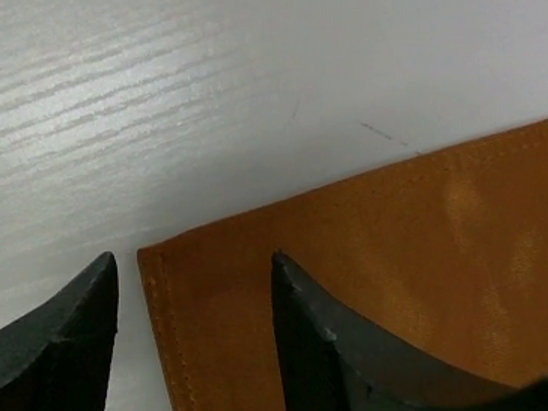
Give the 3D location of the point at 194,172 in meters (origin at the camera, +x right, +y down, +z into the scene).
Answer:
(-0.023, -0.009, 0.166)

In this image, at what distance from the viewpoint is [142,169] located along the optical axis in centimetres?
16.4

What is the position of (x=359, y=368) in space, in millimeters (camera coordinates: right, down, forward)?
(10, 19, 72)

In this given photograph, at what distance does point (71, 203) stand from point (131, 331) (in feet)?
0.133

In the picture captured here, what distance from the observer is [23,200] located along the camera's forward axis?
160 millimetres

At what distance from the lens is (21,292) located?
0.162 meters

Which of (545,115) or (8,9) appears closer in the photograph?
(8,9)

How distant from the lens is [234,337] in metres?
0.170

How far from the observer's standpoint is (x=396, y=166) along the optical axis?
17.2 centimetres

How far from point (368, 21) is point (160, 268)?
0.091 m

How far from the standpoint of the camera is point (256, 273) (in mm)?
169

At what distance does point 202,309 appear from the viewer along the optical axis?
16.8 cm

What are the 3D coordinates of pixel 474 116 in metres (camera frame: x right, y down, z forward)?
(0.057, -0.026, 0.175)

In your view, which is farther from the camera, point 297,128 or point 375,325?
point 297,128

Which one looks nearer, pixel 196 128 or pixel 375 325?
pixel 375 325

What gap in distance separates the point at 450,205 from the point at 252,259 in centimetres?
5.9

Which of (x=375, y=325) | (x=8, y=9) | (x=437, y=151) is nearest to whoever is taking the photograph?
(x=375, y=325)

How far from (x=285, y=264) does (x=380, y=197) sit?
0.192ft

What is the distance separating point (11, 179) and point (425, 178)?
0.117 metres

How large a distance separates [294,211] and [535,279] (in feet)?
0.237

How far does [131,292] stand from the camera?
16.7cm

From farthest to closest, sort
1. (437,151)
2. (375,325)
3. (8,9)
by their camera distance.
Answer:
(437,151), (8,9), (375,325)

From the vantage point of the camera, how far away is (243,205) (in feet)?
0.553
